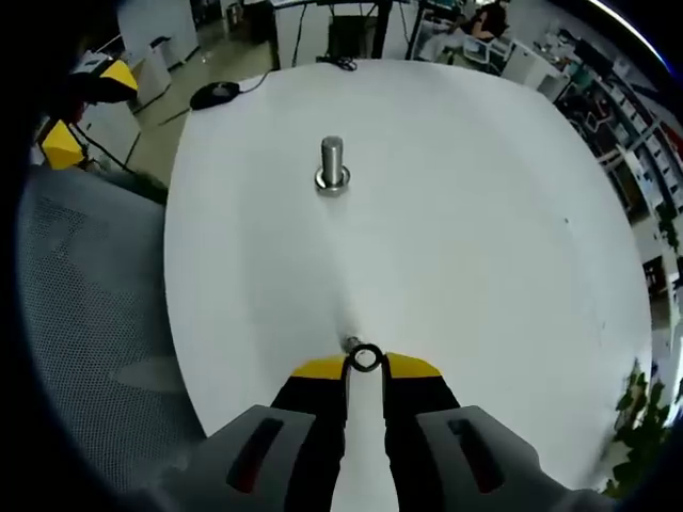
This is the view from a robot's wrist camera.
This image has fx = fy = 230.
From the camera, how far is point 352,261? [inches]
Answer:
Looks like 8.4 inches.
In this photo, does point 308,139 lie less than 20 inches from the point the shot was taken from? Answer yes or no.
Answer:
yes
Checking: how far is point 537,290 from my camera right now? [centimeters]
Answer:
The camera is 21.9 centimeters from point 537,290.
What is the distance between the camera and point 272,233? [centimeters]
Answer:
It's about 21.6 centimeters away.
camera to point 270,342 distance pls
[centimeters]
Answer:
Estimated at 18.1 centimeters.
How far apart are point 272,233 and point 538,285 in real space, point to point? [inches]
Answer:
It's about 12.8 inches.
